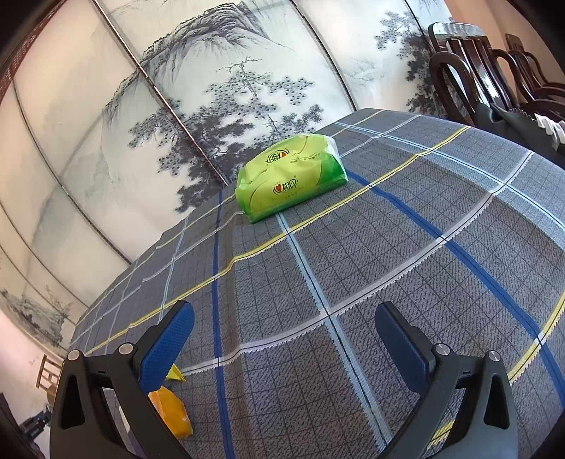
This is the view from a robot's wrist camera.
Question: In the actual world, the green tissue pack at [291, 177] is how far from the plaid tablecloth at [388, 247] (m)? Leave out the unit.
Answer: 0.137

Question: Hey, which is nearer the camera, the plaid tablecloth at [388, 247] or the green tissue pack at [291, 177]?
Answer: plaid tablecloth

